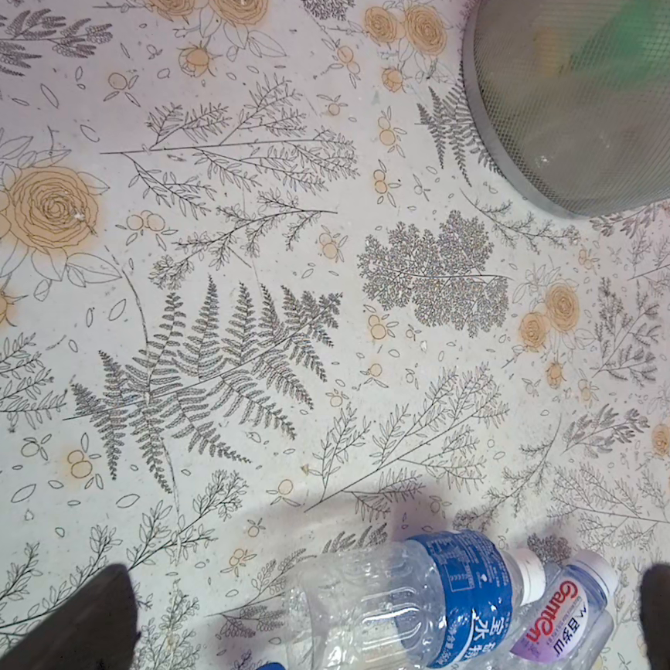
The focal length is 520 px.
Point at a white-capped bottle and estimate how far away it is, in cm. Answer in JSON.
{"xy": [396, 609], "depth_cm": 26.6}
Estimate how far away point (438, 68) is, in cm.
40.4
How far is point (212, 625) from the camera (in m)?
0.274
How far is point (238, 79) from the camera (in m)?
0.325
